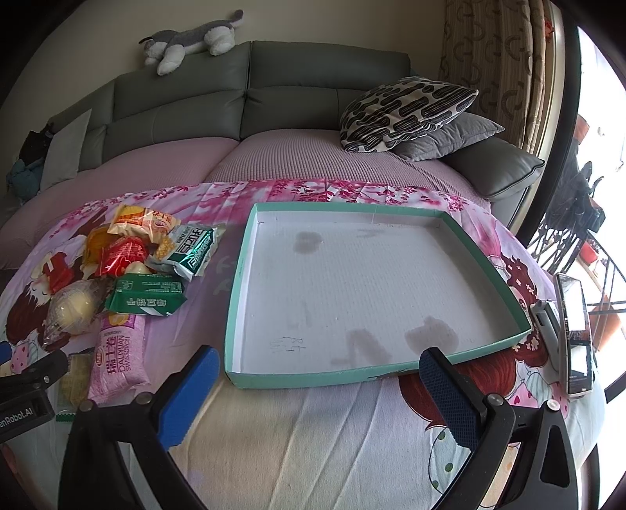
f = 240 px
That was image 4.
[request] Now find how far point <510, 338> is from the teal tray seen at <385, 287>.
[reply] 14.5 cm
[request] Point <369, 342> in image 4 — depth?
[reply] Point <369, 342> in image 4 sits about 19.8 cm away.
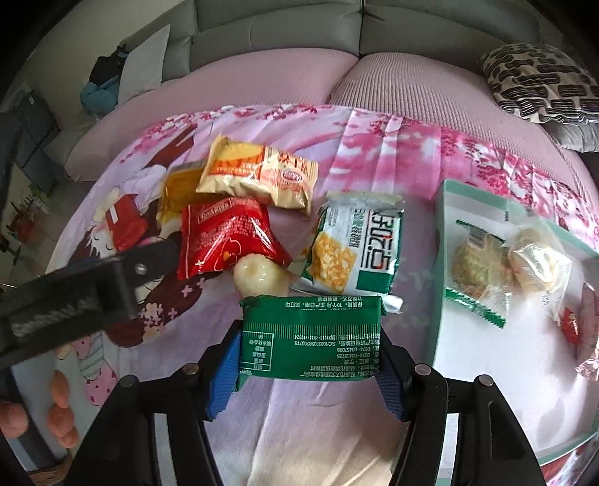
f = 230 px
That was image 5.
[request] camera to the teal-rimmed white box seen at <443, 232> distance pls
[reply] About 14.3 cm from the camera.
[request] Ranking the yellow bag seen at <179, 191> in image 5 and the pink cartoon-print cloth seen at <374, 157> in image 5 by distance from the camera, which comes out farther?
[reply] The pink cartoon-print cloth sits farther back.
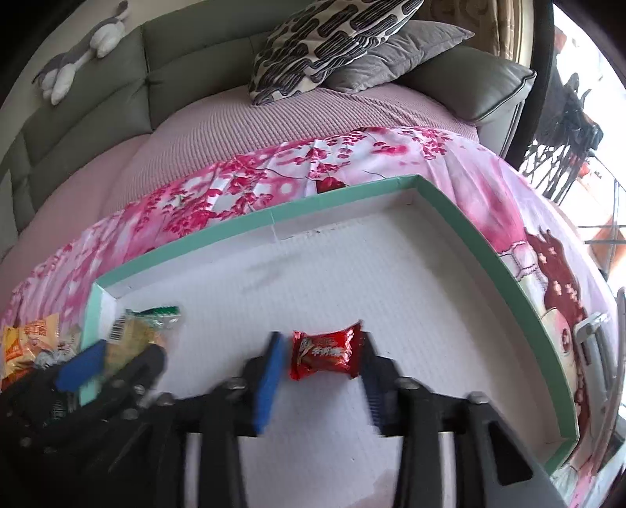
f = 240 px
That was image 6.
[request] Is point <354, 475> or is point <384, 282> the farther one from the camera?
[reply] The farther one is point <384, 282>.
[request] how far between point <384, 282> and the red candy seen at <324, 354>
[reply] Just about 6.5 cm.
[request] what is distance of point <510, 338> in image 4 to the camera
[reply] Looks like 17.3 cm.
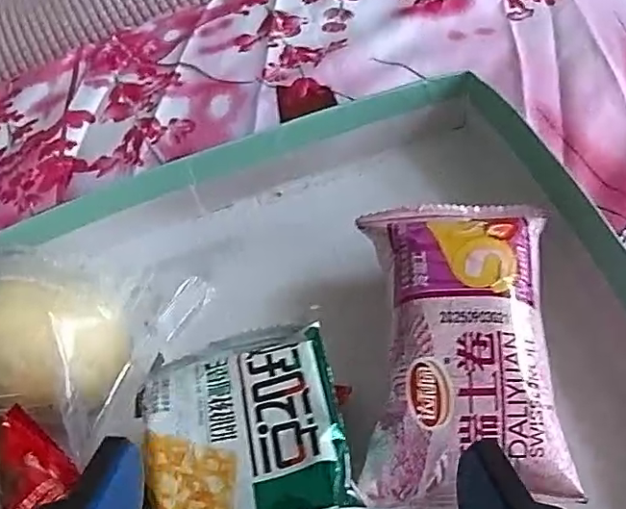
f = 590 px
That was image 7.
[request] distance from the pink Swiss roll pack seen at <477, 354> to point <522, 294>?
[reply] It's about 2.6 cm.
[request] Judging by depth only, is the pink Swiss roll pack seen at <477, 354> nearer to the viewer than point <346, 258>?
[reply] yes
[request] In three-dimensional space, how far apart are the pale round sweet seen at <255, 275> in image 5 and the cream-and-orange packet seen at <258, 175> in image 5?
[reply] Estimated: 7.7 cm.
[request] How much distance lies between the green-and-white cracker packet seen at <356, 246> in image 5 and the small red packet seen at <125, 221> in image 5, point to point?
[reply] About 24.8 cm.
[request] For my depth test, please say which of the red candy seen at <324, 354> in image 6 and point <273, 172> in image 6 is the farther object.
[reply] Point <273, 172> in image 6 sits farther back.
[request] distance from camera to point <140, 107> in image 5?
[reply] I'd estimate 53.0 cm.
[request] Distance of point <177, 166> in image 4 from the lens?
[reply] About 53.8 cm from the camera.
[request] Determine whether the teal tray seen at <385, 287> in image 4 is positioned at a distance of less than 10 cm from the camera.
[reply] no
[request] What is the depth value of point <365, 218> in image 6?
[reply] Maybe 18.2 cm.
